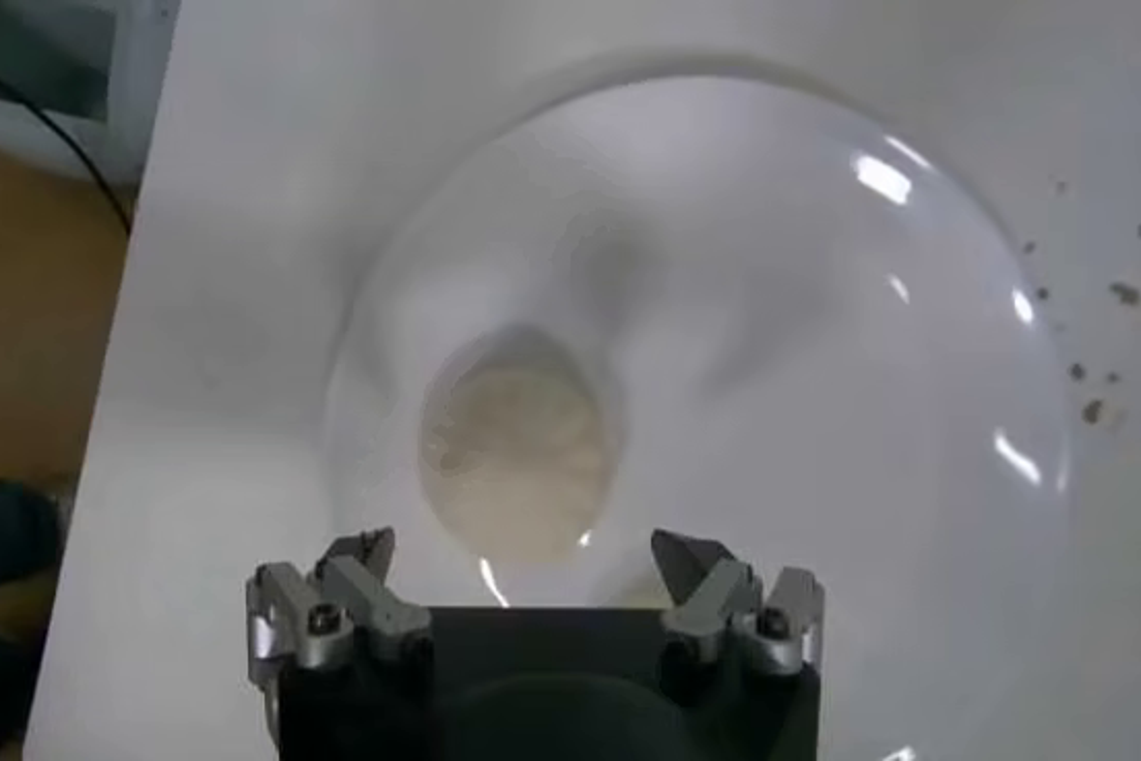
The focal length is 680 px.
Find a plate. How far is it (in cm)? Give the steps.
Location: (695, 323)
Edge pixels: (379, 260), (1068, 519)
Size in the image = sqrt((1068 - 379)**2 + (519 - 260)**2) = 736 px
Actual size ~ 34.0 cm
Depth = focal length * actual size / size in the image = 680 * 34.0 / 736 = 31.4 cm
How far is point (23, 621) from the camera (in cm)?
100.3
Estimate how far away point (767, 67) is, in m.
0.303
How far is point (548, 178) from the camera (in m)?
0.283
